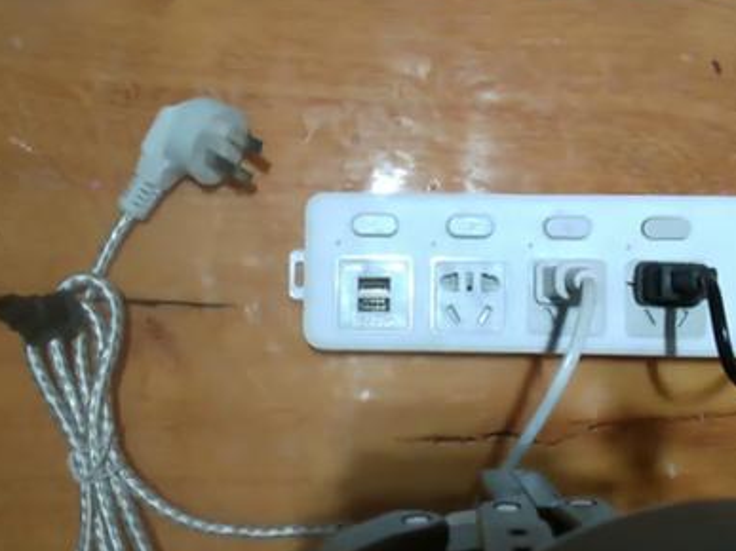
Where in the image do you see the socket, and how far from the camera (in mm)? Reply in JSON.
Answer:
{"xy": [470, 293], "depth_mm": 374}

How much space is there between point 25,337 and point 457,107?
0.22 m

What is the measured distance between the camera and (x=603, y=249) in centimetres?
37.3

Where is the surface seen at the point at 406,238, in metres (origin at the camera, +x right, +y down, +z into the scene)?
(0.017, -0.016, 0.376)

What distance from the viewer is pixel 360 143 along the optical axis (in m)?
0.41

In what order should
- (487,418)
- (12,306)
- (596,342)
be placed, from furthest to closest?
(487,418) > (596,342) > (12,306)

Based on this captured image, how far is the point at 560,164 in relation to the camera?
40.8 centimetres

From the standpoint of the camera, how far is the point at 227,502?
403mm

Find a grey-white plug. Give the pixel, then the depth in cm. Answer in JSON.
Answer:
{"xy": [193, 145], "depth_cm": 38.0}

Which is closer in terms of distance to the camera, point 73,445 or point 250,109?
point 73,445

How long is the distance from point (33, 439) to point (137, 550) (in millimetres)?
73

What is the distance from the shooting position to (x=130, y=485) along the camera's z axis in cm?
39.3

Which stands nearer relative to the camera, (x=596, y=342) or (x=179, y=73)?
(x=596, y=342)

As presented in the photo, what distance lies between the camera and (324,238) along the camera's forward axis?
377 millimetres

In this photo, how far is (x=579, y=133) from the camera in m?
0.41

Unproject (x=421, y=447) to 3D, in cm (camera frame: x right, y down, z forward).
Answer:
(2.5, 8.1, 40.1)

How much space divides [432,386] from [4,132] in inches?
9.43

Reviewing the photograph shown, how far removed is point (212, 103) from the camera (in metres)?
0.39

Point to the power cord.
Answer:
(558, 386)

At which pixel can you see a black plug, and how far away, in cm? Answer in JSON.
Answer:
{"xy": [668, 284], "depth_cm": 34.9}

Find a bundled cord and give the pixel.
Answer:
[88, 384]

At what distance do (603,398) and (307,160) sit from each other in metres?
0.18
